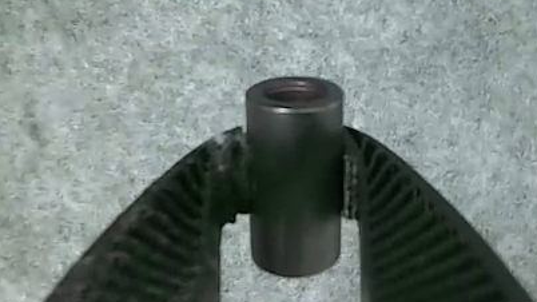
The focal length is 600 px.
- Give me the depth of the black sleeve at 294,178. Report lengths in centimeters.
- Approx. 12.4 cm
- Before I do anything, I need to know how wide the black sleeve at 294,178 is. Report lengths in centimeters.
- Approx. 2.0 cm
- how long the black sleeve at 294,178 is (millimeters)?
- Approx. 43 mm
